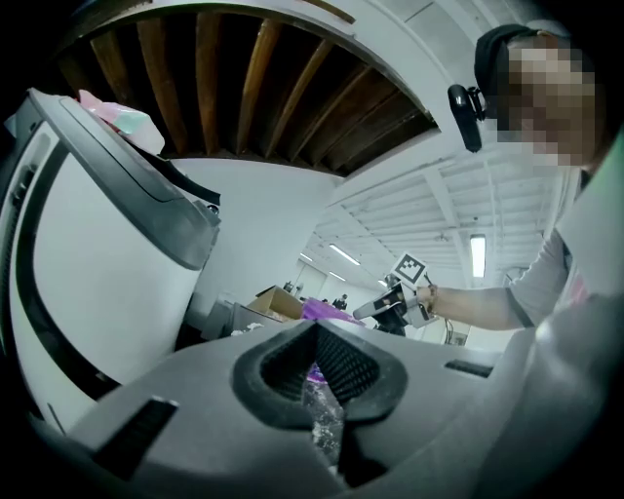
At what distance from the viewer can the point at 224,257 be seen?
1.215 metres

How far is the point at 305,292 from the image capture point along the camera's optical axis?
561.3 centimetres

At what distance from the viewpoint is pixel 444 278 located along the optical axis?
293.3cm

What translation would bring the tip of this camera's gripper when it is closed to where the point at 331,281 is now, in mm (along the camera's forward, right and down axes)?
(5415, 716, 1276)

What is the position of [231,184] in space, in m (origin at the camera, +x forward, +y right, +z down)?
(1.225, -0.759, -0.586)

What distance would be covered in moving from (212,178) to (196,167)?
0.654 feet

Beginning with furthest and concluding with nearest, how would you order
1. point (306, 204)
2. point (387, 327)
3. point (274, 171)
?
point (306, 204) → point (274, 171) → point (387, 327)

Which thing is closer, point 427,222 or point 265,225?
point 265,225

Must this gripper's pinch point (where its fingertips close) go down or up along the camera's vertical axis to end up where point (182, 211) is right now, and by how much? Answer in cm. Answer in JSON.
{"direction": "up", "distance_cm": 11.1}

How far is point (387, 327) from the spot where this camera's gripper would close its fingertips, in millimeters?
287

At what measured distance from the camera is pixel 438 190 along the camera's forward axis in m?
1.203

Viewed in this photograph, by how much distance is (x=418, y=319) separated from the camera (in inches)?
9.65

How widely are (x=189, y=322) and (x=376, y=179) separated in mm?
2381

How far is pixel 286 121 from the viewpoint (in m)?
0.935

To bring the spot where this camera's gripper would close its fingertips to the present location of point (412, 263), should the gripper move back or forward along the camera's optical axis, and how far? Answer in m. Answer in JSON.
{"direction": "forward", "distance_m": 0.167}

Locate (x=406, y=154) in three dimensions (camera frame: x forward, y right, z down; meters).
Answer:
(1.034, 0.823, -0.810)

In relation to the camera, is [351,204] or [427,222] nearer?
[427,222]

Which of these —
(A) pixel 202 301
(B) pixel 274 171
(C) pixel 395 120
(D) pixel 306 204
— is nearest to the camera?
(C) pixel 395 120

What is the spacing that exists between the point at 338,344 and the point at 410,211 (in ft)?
7.911

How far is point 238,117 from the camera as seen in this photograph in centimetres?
76.3

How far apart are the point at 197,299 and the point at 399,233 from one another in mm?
3095

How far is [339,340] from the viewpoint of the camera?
0.260 ft

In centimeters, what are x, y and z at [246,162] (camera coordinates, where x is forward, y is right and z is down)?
(127.4, -65.6, -84.2)

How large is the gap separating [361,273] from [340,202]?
10.985 ft

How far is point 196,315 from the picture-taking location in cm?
106.5

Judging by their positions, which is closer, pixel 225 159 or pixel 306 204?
pixel 225 159

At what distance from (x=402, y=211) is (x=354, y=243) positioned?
1732mm
